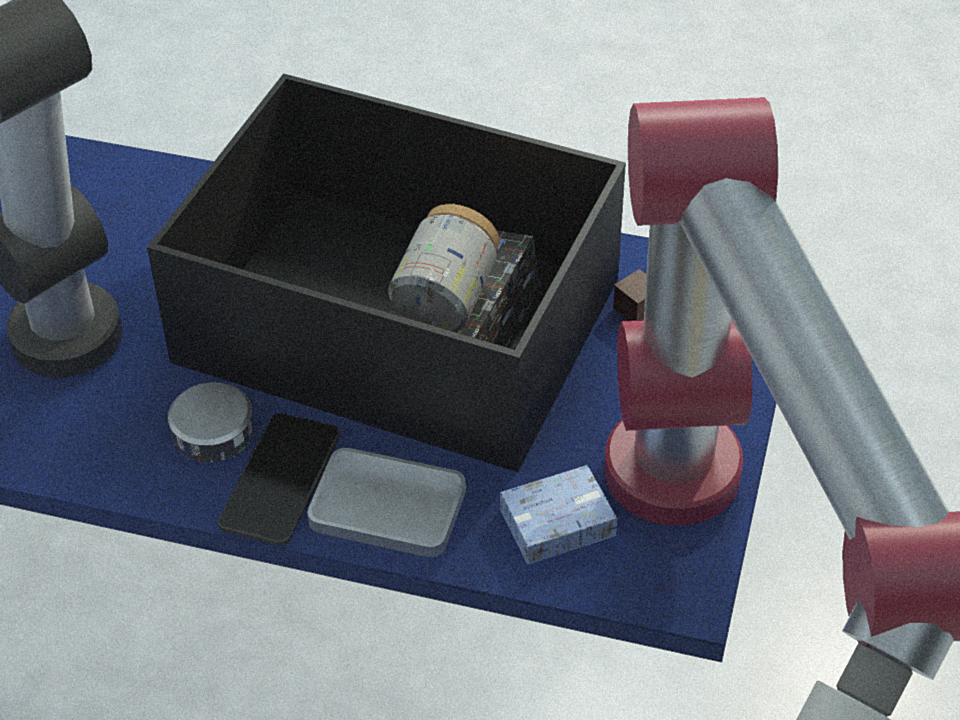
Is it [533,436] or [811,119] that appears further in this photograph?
[811,119]

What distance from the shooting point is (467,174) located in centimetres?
194.6

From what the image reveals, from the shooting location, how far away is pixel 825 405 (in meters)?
1.414

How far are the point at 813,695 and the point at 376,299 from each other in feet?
2.461

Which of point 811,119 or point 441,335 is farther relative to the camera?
point 811,119

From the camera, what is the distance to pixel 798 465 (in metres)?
2.697

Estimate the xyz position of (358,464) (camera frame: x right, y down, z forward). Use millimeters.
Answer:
(-123, 106, 1794)

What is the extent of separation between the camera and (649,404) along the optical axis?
5.350ft

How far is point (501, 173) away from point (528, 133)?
1327mm

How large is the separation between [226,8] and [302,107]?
5.282 feet

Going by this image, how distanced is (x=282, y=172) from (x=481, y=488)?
474 millimetres

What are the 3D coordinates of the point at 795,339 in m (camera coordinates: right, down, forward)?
(0.254, -0.016, 1.429)

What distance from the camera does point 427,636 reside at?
8.178 feet

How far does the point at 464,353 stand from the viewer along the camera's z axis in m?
1.692

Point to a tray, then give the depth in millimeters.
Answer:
[387, 502], 1761 millimeters

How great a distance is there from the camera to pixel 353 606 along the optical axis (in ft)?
8.295

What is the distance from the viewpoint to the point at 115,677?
2.452 m

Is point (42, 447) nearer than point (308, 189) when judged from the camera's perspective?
Yes

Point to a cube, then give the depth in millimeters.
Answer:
[631,296], 1905 millimeters
